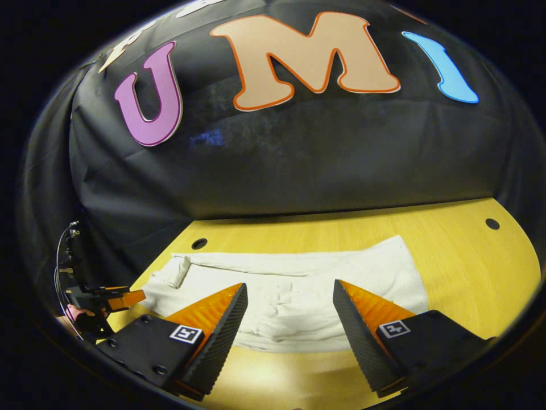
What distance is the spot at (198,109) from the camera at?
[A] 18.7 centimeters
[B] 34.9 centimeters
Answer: B
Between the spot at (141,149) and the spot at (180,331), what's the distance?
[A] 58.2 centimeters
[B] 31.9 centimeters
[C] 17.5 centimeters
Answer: A
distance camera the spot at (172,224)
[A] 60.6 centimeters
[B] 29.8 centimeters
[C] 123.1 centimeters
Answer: A
